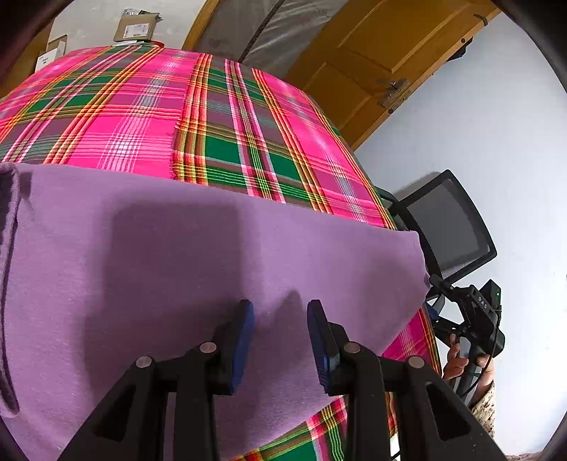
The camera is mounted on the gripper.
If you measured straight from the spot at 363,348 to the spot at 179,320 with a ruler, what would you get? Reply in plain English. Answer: Estimated: 8.8 centimeters.
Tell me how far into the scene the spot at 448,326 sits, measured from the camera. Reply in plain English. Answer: That's 27.1 centimeters.
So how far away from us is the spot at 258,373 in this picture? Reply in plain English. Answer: 10.4 centimeters, roughly.
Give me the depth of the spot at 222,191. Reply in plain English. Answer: It's roughly 15.1 centimeters from the lens.
